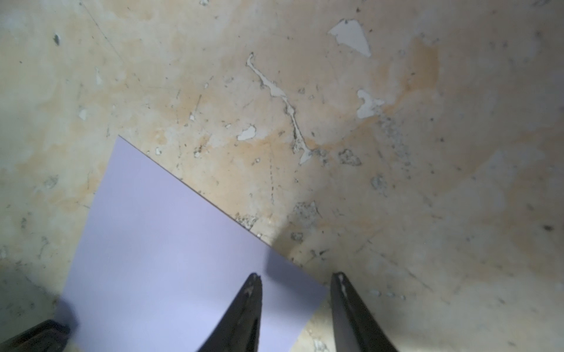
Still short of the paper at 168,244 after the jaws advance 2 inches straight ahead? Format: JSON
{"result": false}
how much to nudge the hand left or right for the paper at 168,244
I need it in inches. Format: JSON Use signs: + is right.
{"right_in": -2.9}
